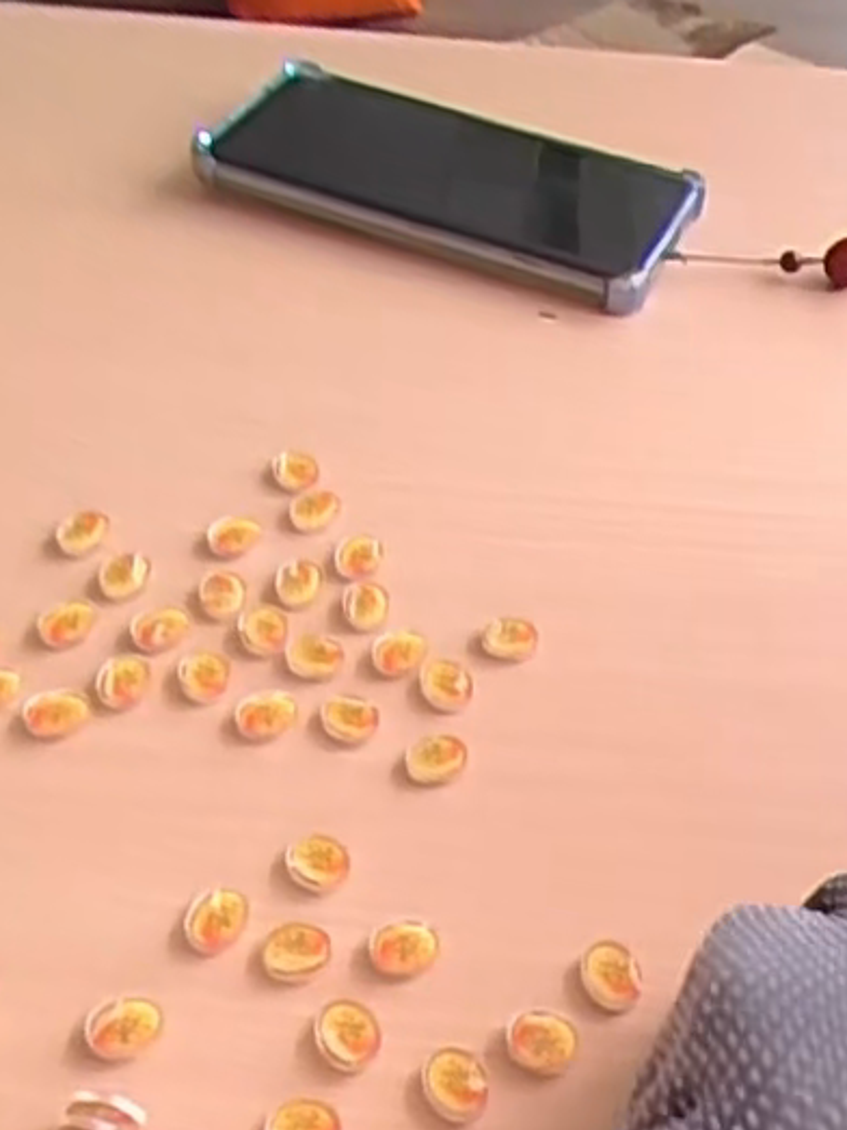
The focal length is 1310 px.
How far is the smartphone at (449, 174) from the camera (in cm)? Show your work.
Opposite edges: (243, 106), (675, 251)
Actual size across the view ≈ 16.4 cm
Apparent size = sqrt((675 - 243)^2 + (251 - 106)^2) = 456 px
Distance = focal length * actual size / apparent size = 1310 * 16.4 / 456 = 47.1 cm
